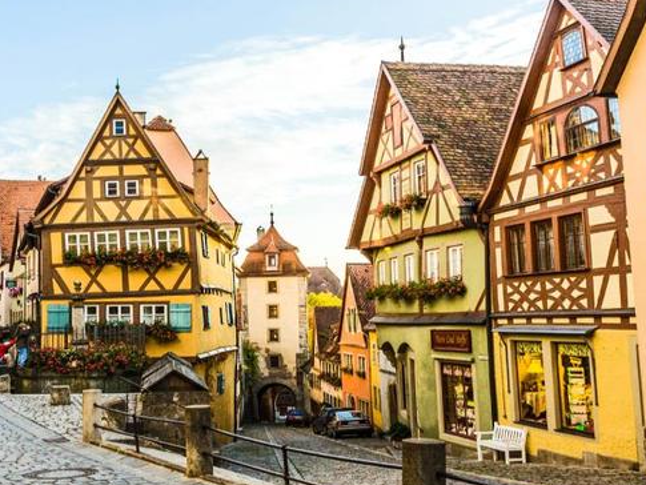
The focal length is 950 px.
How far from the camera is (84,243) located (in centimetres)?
2941

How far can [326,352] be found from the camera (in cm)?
5155

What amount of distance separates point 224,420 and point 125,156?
10.6 m

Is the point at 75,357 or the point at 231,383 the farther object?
the point at 231,383

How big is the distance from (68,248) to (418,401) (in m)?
12.5

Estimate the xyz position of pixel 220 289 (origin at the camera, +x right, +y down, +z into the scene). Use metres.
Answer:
(-3.88, 1.79, 35.77)

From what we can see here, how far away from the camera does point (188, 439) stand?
11.4m

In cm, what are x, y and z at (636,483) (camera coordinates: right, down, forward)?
(463, 359, 1490)

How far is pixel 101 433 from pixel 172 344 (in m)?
13.6

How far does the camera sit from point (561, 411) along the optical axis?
1836cm

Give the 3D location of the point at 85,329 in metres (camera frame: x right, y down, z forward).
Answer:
(-7.02, 2.59, 27.62)

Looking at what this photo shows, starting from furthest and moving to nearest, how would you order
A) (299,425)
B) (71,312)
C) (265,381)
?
(265,381) → (299,425) → (71,312)

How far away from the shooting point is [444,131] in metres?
22.7

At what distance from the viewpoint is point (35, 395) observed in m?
22.7

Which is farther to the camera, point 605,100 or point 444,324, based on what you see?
point 444,324

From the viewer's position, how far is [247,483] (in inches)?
426

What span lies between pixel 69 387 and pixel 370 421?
13918 millimetres

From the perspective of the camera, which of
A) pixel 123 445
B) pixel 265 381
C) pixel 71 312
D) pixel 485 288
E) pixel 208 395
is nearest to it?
pixel 123 445

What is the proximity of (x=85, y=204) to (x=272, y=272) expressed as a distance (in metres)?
33.4

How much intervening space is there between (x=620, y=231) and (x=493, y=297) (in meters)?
3.95

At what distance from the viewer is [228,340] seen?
37.7 meters

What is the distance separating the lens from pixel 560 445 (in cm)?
1825
